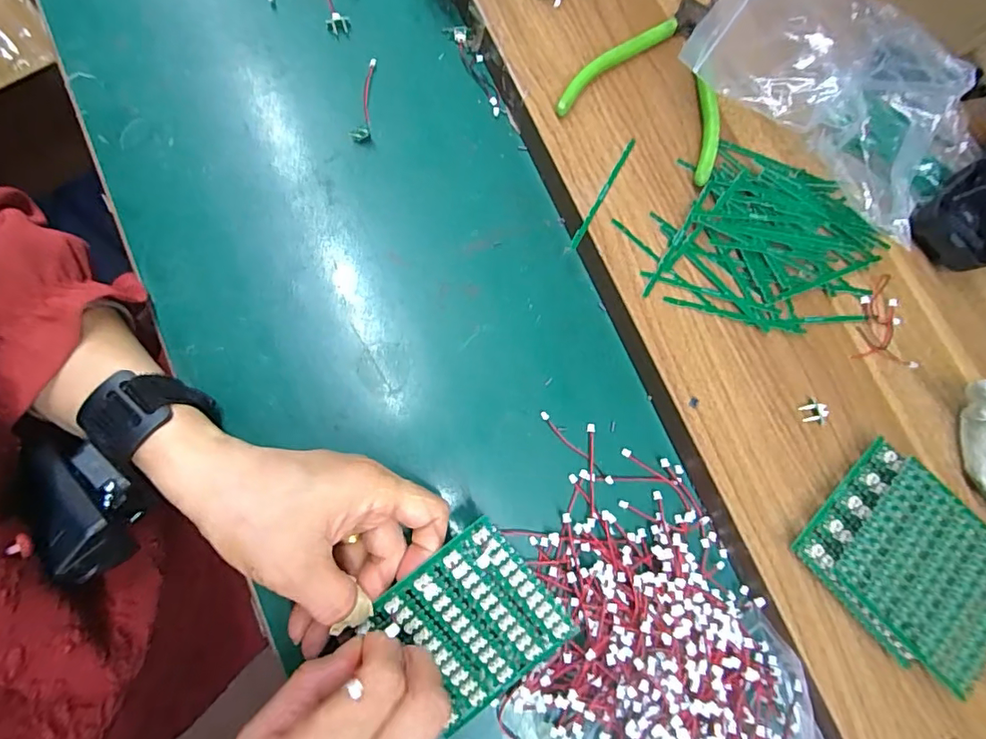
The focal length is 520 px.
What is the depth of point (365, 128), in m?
0.34
